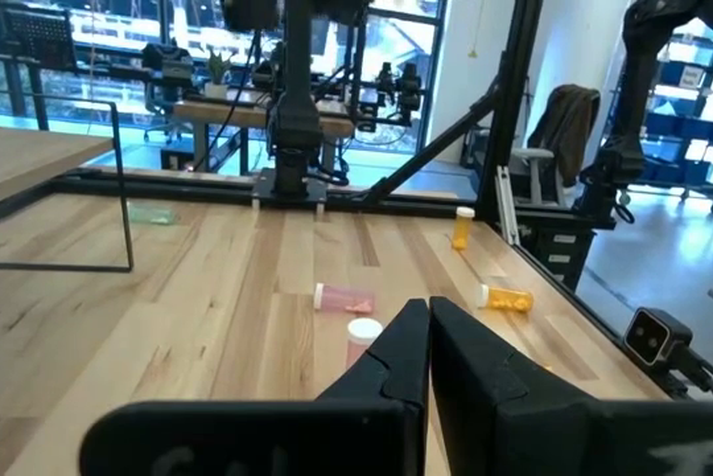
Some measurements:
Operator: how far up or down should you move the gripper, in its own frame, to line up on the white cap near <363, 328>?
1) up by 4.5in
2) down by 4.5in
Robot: 2) down by 4.5in
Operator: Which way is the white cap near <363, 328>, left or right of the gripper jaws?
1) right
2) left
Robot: 2) left
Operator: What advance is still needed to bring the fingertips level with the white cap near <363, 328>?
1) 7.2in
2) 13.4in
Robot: 1) 7.2in
